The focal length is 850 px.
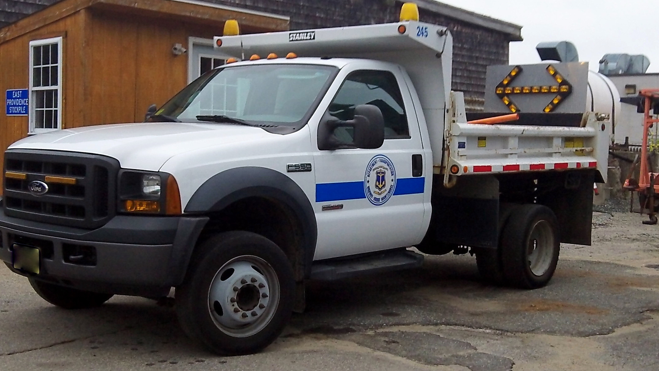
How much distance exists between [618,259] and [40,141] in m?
7.03

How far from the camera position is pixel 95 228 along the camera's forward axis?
16.8 feet

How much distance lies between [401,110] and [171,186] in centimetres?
248

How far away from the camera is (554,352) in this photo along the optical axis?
5.78 meters

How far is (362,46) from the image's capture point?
7.17 meters

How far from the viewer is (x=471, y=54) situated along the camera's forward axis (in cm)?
1975

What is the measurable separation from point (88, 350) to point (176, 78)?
5.10 metres

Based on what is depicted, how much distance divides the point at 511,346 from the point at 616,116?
5440mm

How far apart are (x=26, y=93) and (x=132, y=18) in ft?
5.25

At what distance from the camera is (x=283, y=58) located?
278 inches

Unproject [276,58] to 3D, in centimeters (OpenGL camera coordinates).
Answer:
(-44, 106, -708)

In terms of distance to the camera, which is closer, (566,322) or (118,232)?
(118,232)

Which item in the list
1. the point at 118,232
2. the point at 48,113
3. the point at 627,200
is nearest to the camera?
the point at 118,232

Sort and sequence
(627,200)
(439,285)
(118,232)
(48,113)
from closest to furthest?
1. (118,232)
2. (439,285)
3. (48,113)
4. (627,200)

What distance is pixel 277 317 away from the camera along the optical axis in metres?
5.62

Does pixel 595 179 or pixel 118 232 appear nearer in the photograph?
pixel 118 232

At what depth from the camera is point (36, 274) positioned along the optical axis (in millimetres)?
5402

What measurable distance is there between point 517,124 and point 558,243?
1300 mm

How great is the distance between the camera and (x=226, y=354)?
5.41 meters

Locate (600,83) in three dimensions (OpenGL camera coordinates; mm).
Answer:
(3062, 1156, -9681)

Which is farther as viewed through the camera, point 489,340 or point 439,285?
point 439,285

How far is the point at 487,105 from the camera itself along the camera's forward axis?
32.5 ft

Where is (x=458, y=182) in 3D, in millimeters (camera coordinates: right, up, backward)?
(1148, 28, -7627)
